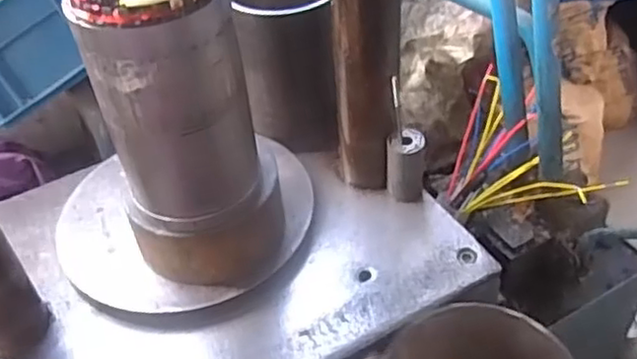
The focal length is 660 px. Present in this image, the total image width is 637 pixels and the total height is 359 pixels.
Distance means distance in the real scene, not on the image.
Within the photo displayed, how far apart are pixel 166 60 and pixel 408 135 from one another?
29.8cm

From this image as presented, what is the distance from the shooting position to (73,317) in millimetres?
639

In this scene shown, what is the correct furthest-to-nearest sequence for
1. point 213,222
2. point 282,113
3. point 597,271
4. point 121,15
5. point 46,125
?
point 46,125
point 597,271
point 282,113
point 213,222
point 121,15

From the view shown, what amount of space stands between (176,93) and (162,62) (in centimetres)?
2.6

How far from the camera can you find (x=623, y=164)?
1445 mm

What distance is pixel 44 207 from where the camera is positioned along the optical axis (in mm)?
741

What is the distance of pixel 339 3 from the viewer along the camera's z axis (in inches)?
23.56

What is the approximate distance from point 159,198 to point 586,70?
0.979 metres

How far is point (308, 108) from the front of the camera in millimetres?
750

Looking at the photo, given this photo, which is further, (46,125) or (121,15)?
(46,125)

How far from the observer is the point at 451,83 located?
2.963 feet

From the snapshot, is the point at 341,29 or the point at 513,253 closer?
the point at 341,29

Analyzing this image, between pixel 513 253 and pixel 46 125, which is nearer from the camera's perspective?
pixel 513 253

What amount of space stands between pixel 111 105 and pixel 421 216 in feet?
1.143

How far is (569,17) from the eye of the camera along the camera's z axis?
1.256m

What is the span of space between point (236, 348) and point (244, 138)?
18.9 cm

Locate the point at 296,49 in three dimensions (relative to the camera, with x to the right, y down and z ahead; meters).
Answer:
(-0.024, -0.138, 0.705)

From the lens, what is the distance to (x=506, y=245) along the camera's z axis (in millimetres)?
778

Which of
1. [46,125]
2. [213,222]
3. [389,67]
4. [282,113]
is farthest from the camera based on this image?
[46,125]

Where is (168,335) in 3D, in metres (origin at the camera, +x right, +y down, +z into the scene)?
(-0.140, 0.146, 0.617)

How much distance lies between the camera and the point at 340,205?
720 millimetres

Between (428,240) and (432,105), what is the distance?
10.42 inches

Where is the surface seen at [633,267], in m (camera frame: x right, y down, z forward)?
(0.416, 0.117, 0.873)
